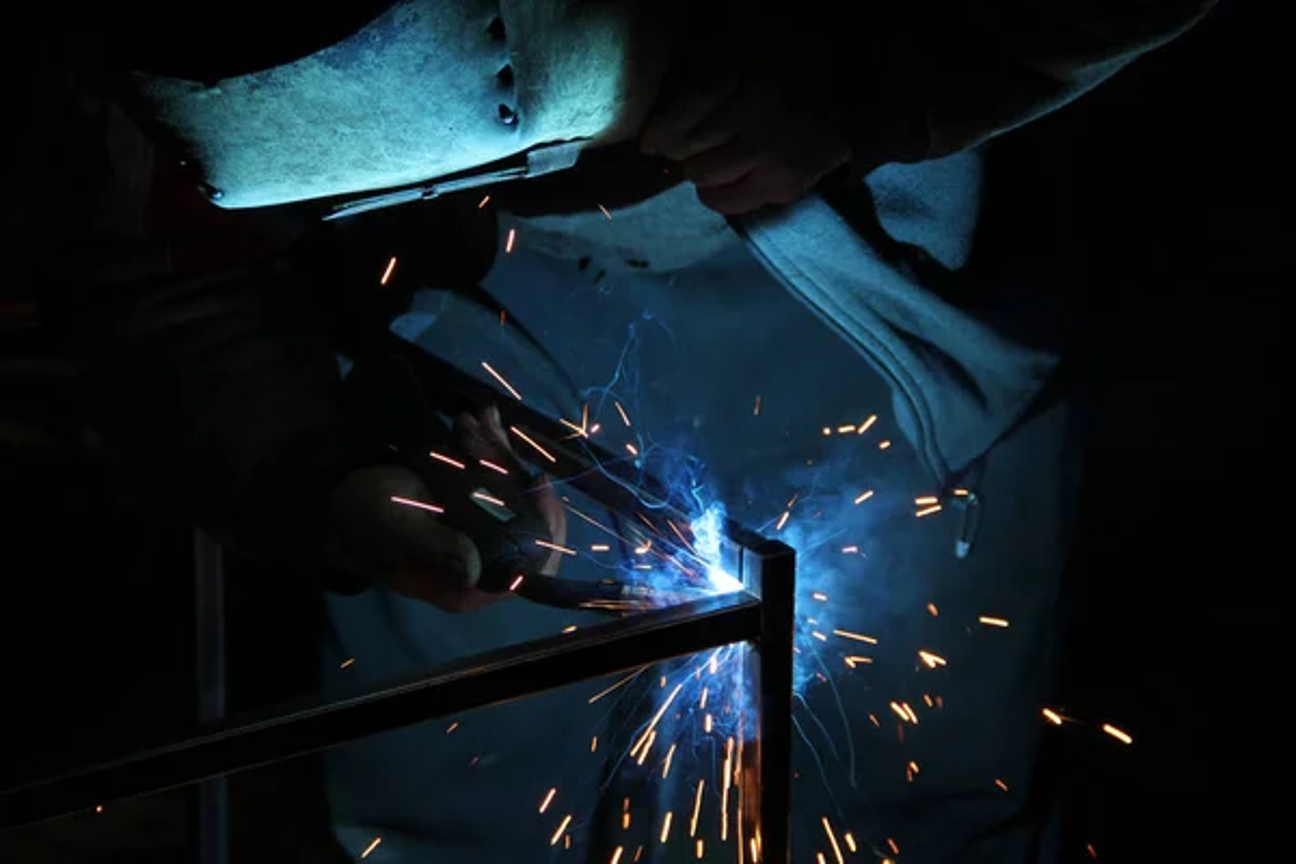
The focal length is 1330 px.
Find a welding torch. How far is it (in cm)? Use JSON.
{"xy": [517, 497], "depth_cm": 75.1}
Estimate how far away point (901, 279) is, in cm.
70.0
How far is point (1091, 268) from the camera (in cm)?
80.9
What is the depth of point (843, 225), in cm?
67.7
